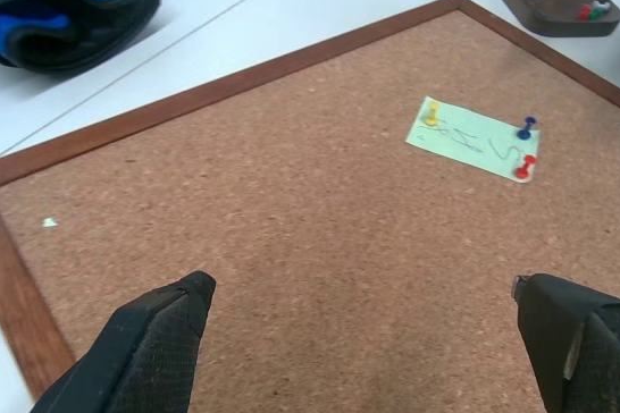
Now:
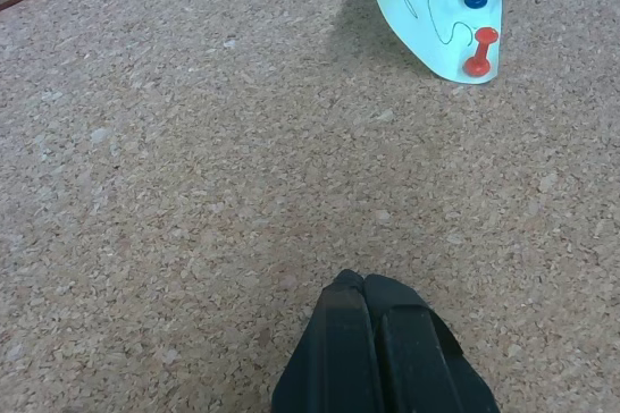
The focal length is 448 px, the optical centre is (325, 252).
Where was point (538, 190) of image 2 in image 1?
[546, 243]
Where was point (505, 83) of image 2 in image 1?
[536, 185]
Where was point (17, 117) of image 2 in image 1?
[270, 153]
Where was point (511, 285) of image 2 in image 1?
hidden
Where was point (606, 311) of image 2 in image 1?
hidden
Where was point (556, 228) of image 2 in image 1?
[553, 262]
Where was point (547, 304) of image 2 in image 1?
hidden
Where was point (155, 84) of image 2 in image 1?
[344, 149]
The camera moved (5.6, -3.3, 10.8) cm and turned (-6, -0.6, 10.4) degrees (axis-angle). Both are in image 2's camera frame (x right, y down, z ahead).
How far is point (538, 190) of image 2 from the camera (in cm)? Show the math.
Match in image 1: (546, 243)
Lens distortion: small
Without the rotation = (546, 243) rotated by (6, 0.6, -10.4) degrees = (545, 155)
Parallax in y = 155 − 190 = -35 px
Pixels from centre = 155 − 252 = -97 px
Depth = (focal length × move down − pixels from centre × move ahead) / parallax = (448 × (-3.3) − (-97) × 10.8) / (-35) = (-1478.4 − (-1047.6)) / (-35) = -430.8 / (-35) = 12.3 cm
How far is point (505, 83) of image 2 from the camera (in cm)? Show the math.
Match in image 1: (536, 185)
Lens distortion: small
Without the rotation = (536, 185) rotated by (6, 0.6, -10.4) degrees = (527, 97)
Parallax in x = 527 − 505 = 22 px
Pixels from centre = 527 − 325 = 202 px
Depth = (focal length × move right − pixels from centre × move ahead) / parallax = (448 × 5.6 − 202 × 10.8) / 22 = (2508.8 − 2181.6) / 22 = 327.2 / 22 = 14.9 cm
